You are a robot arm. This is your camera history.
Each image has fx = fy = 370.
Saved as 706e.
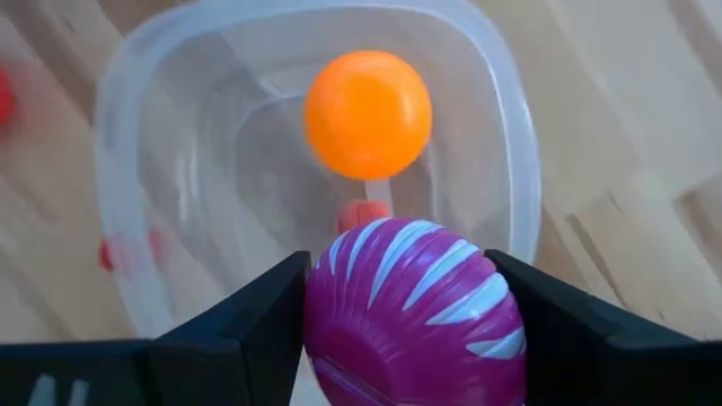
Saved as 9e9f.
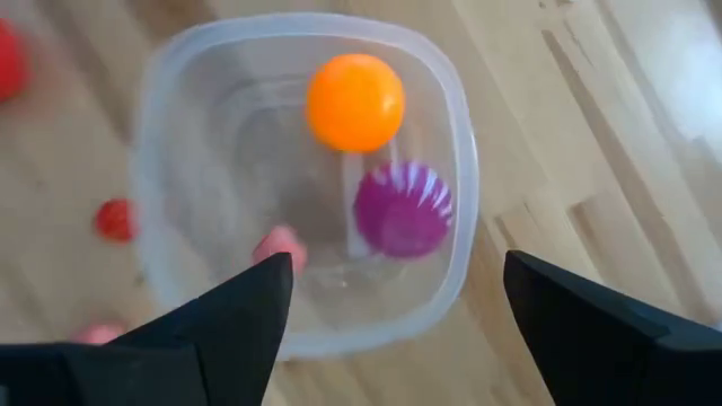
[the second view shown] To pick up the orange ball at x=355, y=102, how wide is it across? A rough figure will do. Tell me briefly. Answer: 5cm or so.
